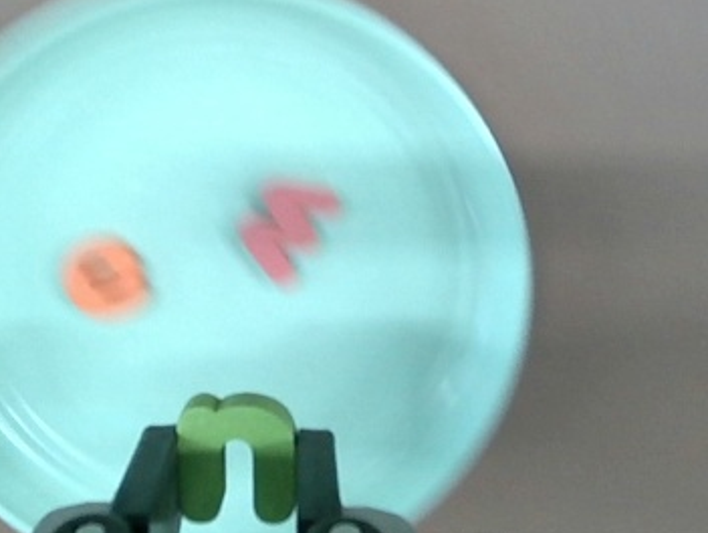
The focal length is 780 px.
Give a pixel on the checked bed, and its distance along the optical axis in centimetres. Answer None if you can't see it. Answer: None
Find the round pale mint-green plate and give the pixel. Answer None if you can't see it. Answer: (27, 130)
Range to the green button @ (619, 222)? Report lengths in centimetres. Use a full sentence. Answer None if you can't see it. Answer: None
